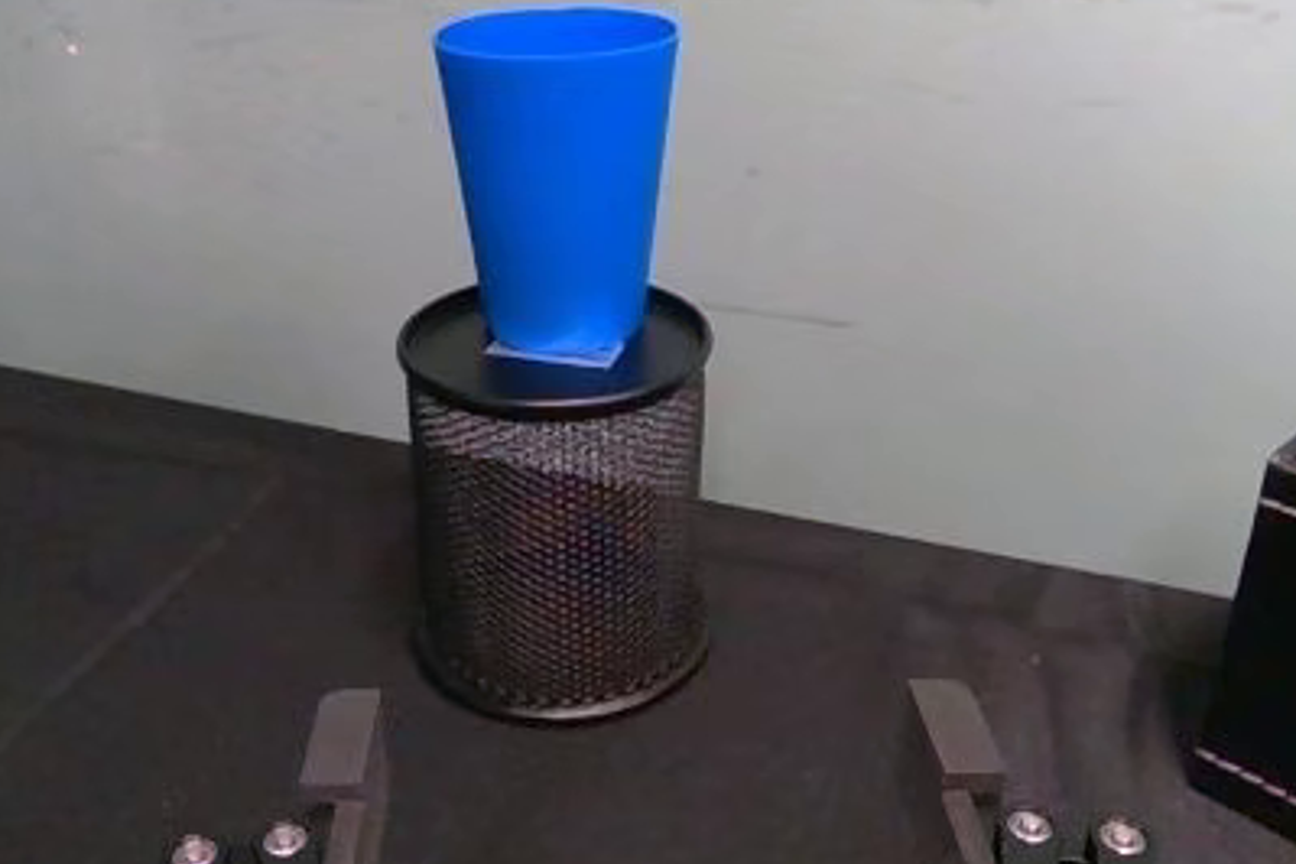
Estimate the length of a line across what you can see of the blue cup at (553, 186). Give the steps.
Actual size ~ 5.0 cm
Edge pixels: (462, 186), (660, 186)
Apparent size = 660 - 462 = 198 px
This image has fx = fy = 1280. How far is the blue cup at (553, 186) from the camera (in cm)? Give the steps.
Depth = focal length * actual size / apparent size = 1280 * 5.0 / 198 = 32.3 cm
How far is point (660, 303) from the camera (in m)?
0.37
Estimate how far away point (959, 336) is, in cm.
66.1
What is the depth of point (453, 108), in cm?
32.0
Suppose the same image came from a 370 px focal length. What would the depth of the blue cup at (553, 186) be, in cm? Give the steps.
Depth = focal length * actual size / apparent size = 370 * 5.0 / 198 = 9.3 cm
